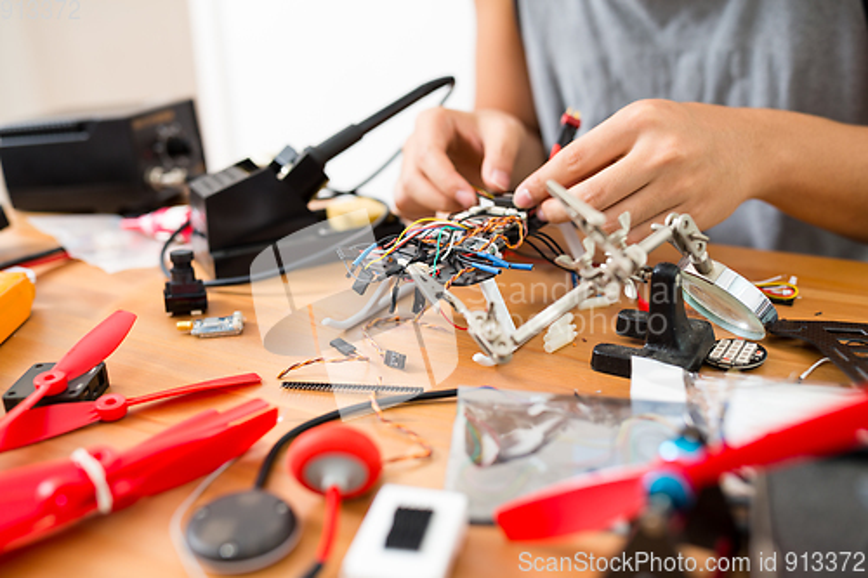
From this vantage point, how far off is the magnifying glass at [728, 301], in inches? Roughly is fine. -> 18 inches
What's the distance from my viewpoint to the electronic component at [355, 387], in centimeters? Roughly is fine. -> 42 centimeters
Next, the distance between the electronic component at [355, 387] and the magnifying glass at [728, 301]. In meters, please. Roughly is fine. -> 0.23 meters
